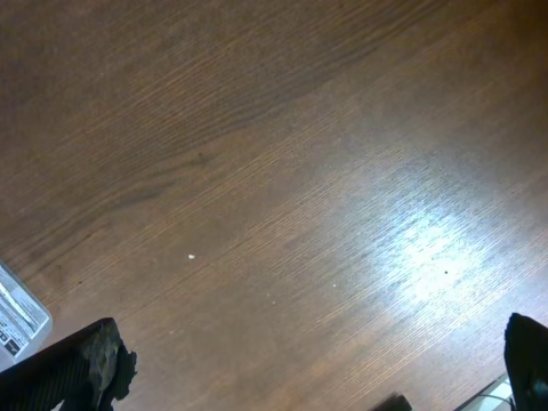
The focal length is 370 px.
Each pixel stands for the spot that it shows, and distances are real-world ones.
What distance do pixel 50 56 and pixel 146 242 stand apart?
15.5cm

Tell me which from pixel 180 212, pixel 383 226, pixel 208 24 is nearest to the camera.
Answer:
pixel 208 24

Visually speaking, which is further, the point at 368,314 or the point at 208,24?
the point at 368,314

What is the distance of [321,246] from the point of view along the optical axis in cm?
33.7

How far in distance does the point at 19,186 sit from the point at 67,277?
80 millimetres

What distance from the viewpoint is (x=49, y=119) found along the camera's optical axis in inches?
11.30

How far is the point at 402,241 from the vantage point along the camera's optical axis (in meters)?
0.35

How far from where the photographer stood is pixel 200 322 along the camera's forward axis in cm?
33.8

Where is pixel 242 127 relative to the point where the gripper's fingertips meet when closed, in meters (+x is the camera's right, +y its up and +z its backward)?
(-0.031, 0.099, -0.212)

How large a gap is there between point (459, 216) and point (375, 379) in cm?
18.8

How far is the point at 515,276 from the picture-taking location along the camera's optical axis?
37.3cm

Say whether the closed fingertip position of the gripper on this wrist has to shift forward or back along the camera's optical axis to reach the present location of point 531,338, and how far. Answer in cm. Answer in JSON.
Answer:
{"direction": "back", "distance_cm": 1.9}

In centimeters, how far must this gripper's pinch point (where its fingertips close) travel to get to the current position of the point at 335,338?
28.7

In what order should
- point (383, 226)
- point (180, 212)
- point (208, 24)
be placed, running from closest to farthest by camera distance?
point (208, 24), point (180, 212), point (383, 226)

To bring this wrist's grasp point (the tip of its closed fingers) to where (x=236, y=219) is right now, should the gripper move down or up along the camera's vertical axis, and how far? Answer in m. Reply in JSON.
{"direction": "up", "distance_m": 0.022}

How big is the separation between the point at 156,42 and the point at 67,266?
19.2 centimetres

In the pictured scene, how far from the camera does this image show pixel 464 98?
0.33 m

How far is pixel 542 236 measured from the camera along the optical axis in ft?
1.20

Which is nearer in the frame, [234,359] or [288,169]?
[288,169]

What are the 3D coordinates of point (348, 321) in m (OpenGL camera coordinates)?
(0.073, -0.113, -0.357)

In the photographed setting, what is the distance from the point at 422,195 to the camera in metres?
0.34

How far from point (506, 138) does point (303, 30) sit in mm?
218

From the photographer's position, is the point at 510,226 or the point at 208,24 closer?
the point at 208,24

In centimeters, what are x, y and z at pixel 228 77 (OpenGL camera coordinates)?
(-3.5, 10.2, -29.7)

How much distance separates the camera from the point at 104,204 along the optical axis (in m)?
0.30

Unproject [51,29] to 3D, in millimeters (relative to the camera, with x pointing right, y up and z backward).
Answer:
(-159, 127, -274)

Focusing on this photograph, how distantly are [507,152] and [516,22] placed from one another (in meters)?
0.12
